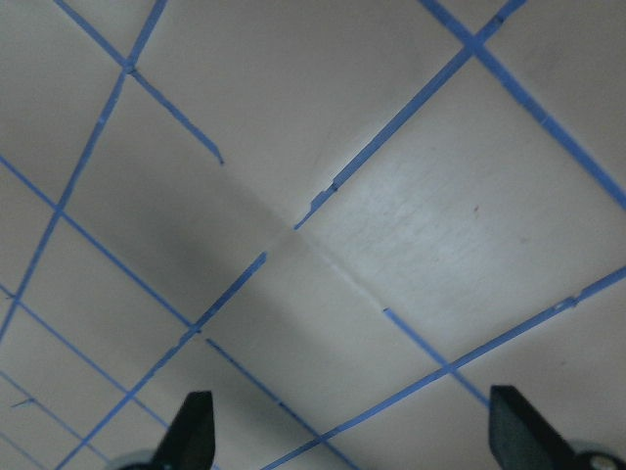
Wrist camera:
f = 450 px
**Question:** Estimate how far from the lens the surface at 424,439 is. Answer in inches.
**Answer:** Roughly 23.1 inches.

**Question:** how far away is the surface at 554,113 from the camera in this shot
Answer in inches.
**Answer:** Roughly 14.6 inches.

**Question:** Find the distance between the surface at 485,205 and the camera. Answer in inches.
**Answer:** Roughly 16.7 inches.

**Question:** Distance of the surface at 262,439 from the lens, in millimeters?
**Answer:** Roughly 699 millimeters.

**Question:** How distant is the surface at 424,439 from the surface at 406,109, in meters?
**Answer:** Roughly 0.421 meters.

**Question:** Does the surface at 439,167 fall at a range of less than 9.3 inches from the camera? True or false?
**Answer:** False.

